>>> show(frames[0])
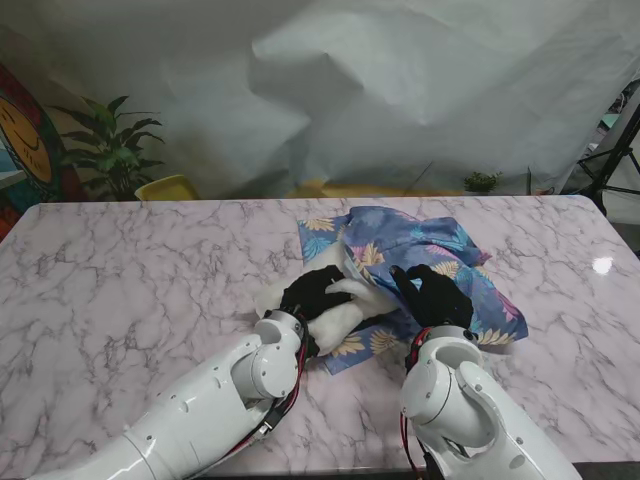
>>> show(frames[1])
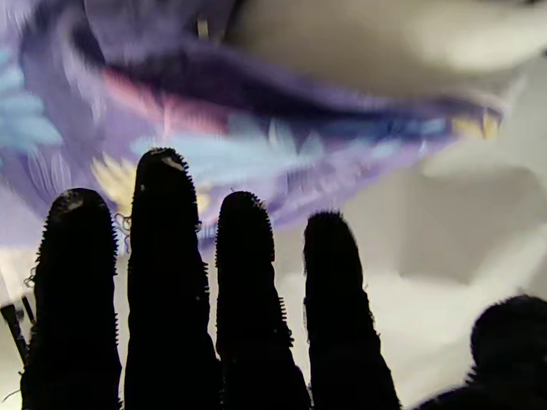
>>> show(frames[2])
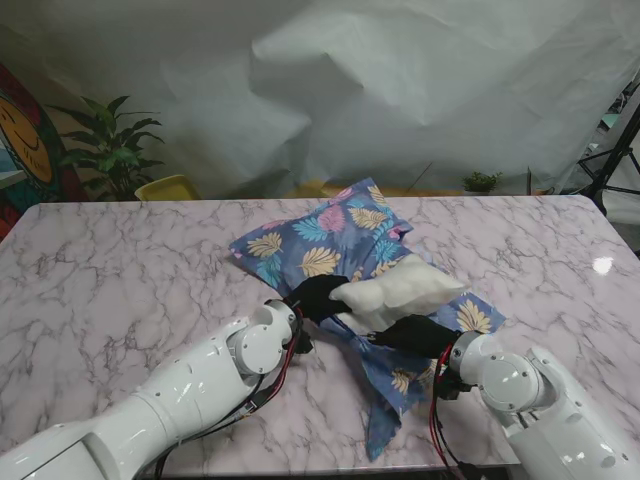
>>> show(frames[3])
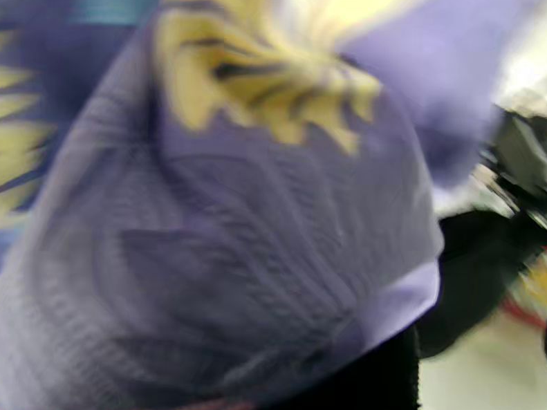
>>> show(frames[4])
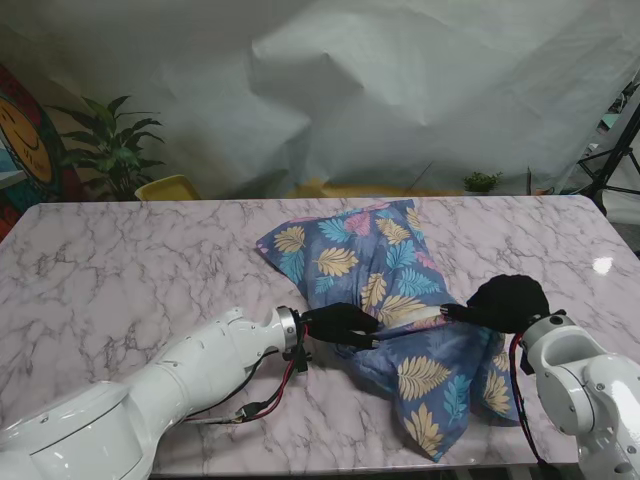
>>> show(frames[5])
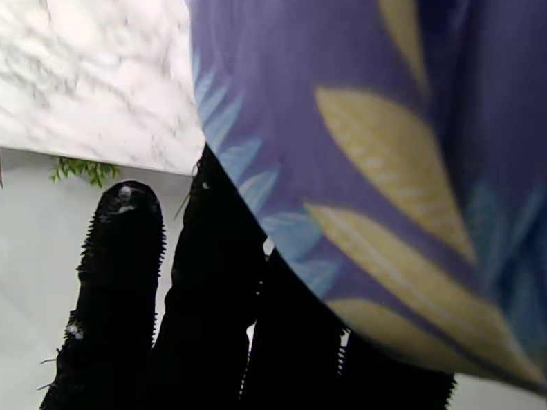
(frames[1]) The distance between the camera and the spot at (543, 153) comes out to 73.8 centimeters.
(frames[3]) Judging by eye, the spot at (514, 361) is 91.0 centimeters from the camera.
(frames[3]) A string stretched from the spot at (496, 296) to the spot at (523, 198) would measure 5.8 centimeters.
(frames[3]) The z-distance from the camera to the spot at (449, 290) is 21.6 centimeters.
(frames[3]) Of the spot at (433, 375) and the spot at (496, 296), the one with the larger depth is the spot at (433, 375).
